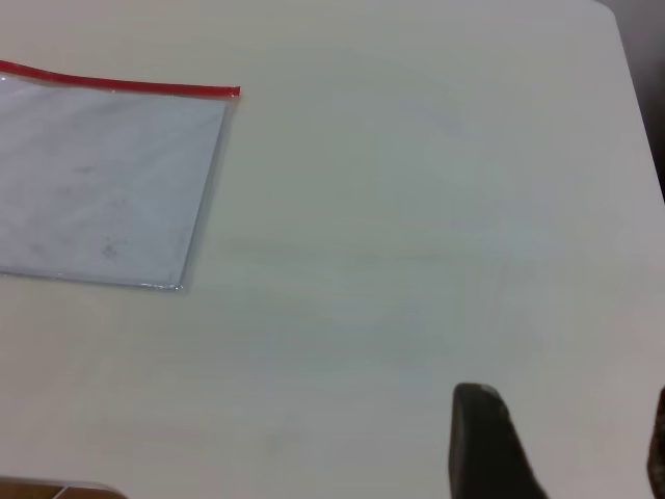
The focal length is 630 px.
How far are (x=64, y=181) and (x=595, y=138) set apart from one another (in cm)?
49.5

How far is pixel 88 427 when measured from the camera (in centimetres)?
46.6

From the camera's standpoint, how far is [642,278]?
52.9cm

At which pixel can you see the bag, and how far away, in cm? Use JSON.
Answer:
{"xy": [92, 187], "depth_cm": 57.4}

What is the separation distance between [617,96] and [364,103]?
0.825 ft

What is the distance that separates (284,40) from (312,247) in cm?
25.9

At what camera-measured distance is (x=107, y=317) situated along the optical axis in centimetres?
51.0

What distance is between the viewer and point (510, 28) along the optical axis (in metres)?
0.68

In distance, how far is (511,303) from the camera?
51.8 cm

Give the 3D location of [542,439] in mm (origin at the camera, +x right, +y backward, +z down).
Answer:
(157, -463, 134)

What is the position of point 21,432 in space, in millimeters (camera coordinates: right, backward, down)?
(-221, -462, 129)

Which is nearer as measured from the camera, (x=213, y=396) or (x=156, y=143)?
(x=213, y=396)

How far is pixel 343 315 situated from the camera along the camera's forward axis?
51.2 centimetres

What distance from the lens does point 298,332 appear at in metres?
0.51

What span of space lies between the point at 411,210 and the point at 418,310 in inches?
3.82

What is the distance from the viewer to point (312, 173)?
1.909ft

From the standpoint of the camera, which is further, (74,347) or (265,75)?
(265,75)
